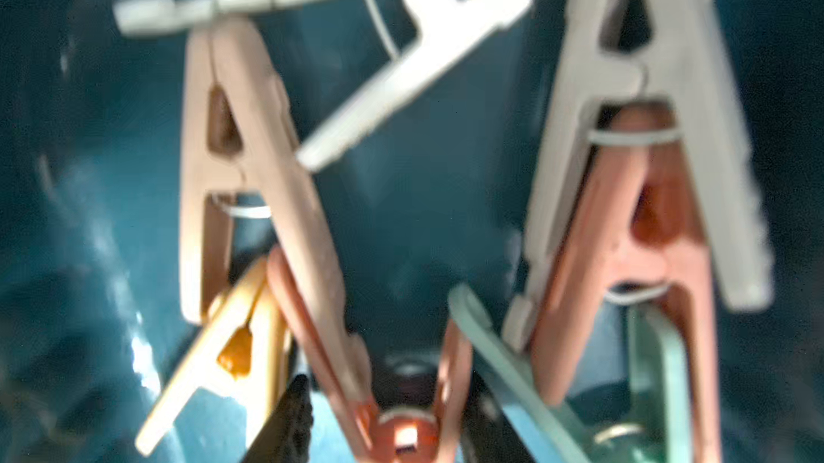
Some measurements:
What is the distance that the fingertips are from the pink clothespin at 402,436 (cm)? Roughly is fine. Number only.
1
